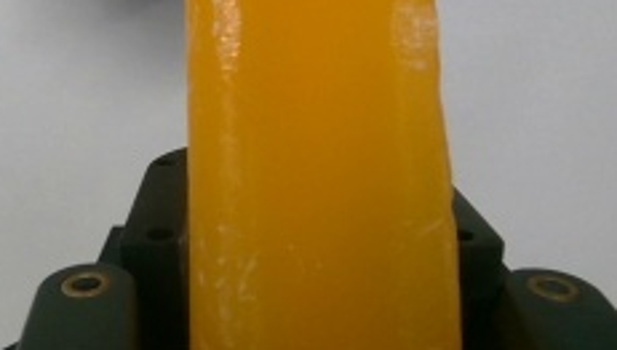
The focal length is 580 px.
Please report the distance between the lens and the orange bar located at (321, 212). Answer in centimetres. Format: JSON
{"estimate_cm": 7.4}
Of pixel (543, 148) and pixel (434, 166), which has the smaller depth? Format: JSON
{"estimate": "pixel (434, 166)"}
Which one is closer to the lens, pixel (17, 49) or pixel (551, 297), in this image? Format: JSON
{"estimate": "pixel (551, 297)"}
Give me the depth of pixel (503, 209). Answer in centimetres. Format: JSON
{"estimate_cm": 23.0}
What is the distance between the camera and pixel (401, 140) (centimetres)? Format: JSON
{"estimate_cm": 7.9}
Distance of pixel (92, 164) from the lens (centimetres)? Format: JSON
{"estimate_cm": 21.8}
